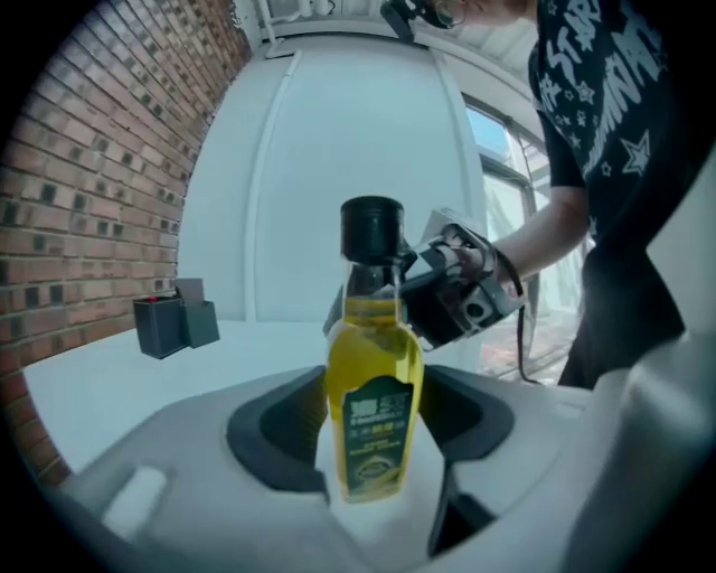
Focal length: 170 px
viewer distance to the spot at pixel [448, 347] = 61.9 cm
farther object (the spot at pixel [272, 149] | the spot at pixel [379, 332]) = the spot at pixel [272, 149]
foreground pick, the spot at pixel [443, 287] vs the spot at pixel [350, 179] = the spot at pixel [443, 287]
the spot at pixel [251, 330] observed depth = 52.4 cm
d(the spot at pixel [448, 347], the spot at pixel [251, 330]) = 75.4 cm
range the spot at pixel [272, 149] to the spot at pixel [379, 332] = 81.9 cm
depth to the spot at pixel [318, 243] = 58.0 cm
